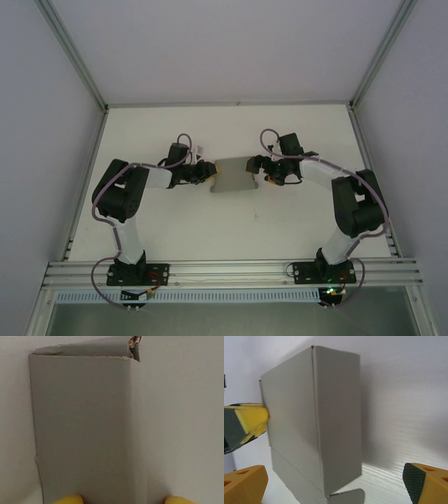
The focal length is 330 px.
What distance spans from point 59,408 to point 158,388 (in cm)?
2.8

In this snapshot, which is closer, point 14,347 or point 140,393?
point 140,393

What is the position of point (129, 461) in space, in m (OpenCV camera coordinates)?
(0.004, 0.009, 0.075)

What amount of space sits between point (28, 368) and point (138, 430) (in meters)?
0.045

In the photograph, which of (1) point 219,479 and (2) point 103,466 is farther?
(1) point 219,479

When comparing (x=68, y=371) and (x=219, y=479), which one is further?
(x=219, y=479)

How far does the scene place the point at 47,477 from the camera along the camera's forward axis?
10.3 cm

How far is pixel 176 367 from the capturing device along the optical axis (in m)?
0.083

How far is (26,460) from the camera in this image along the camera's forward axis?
0.341ft

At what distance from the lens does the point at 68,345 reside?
9.1 cm

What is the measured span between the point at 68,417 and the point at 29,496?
35 millimetres

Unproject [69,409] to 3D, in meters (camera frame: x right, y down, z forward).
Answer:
(-0.011, -0.003, 0.086)

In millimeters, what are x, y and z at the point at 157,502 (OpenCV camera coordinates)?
(11, 21, 84)

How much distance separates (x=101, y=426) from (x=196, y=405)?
29mm

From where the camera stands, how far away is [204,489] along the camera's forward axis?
0.336 feet

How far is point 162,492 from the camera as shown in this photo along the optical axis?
0.283ft

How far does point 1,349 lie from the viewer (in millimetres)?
92

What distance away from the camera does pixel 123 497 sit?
0.078 m

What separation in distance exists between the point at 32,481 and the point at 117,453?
42 millimetres

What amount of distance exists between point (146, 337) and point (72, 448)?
36 millimetres

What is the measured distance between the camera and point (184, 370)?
0.086 metres
